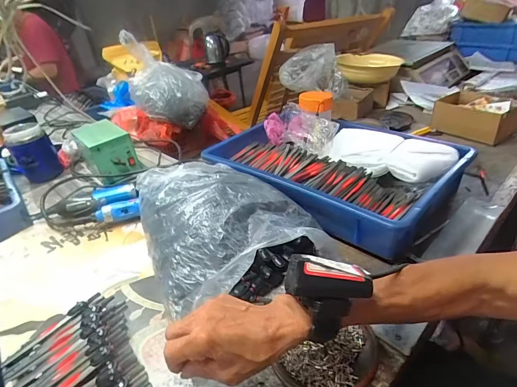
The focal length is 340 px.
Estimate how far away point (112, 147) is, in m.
0.73
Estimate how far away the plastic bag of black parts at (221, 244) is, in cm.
52.5
